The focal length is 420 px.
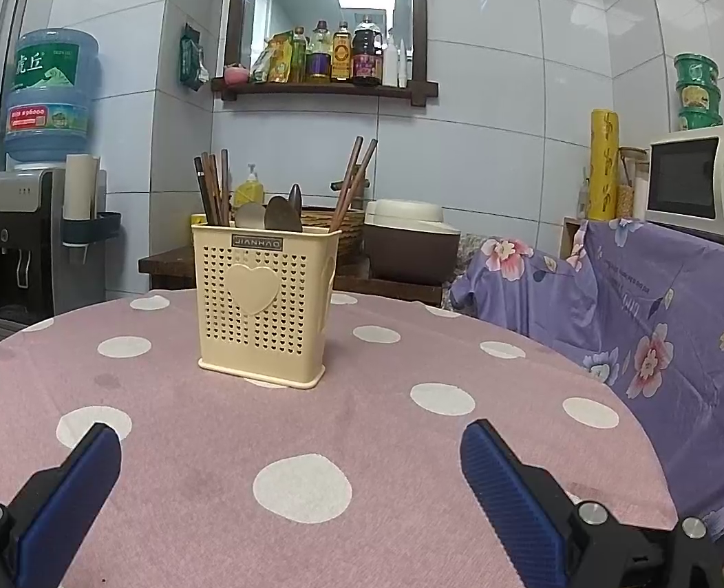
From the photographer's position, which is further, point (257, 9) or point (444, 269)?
point (257, 9)

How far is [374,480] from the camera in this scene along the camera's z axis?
0.938ft

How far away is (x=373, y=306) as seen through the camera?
29.53 inches

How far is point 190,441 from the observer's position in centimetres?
30.1

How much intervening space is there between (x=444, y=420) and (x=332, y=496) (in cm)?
15.5

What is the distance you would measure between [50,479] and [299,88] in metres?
1.445

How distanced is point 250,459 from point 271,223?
0.769ft

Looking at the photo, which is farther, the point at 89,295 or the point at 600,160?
the point at 600,160

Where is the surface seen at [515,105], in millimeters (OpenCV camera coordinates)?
(564, -653, 1320)

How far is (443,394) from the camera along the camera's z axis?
0.440 m

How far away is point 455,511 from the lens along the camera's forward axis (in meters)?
0.258

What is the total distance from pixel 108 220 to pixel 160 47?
0.532 metres

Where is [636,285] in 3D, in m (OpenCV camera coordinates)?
(0.680, -0.025, 0.880)

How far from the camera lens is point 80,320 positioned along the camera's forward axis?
0.525 m

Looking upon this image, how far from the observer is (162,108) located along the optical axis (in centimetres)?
104.5

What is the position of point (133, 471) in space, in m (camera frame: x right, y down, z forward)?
(-0.158, 0.127, 0.249)

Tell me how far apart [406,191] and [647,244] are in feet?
2.682

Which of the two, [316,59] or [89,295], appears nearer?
[89,295]

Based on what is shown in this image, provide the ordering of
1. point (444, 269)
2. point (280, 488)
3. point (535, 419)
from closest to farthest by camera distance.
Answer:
1. point (280, 488)
2. point (535, 419)
3. point (444, 269)

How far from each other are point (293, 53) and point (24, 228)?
100.1cm

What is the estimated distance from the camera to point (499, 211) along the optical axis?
4.629 feet

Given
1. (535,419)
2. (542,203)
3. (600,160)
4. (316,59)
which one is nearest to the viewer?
(535,419)

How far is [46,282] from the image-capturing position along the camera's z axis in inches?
33.79
